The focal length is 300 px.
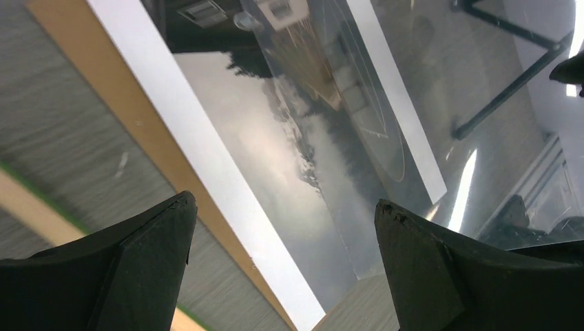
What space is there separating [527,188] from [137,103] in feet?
2.270

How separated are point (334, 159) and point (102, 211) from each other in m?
0.242

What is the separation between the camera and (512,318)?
0.197 feet

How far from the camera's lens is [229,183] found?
29.7 cm

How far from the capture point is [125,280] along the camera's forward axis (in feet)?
0.277

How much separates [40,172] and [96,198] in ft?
0.140

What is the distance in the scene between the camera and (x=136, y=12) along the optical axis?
258 millimetres

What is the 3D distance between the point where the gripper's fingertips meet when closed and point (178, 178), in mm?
162

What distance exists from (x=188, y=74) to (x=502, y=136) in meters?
0.550

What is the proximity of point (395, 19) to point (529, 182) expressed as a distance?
1.459 feet

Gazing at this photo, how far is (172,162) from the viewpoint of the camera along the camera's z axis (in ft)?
0.895

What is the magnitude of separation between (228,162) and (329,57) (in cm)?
17.6

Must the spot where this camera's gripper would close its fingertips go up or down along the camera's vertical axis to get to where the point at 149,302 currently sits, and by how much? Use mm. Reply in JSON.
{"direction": "down", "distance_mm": 27}

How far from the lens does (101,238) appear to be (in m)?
0.087

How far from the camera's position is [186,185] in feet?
0.914

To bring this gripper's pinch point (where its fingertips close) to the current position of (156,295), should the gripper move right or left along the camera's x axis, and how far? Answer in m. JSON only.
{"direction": "left", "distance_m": 0.045}

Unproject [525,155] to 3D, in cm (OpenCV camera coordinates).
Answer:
(46.1, -2.1, 58.1)

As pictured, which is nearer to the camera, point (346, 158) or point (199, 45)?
point (199, 45)

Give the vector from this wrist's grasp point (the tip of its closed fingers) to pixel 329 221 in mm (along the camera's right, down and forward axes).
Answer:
(48, 47, 205)

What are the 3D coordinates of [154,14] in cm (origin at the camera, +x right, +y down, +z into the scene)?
(-12.4, -13.6, 26.5)

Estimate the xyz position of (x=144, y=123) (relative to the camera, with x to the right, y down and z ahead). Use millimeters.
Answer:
(-130, -38, 262)

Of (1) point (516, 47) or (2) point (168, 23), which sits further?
(1) point (516, 47)

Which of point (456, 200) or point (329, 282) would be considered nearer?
point (329, 282)

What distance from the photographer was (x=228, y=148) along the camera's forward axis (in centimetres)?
29.7

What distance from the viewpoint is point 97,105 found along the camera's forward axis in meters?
0.245

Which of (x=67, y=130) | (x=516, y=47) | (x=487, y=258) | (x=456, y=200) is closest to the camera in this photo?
(x=487, y=258)

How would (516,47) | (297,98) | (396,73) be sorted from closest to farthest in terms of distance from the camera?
(297,98)
(396,73)
(516,47)
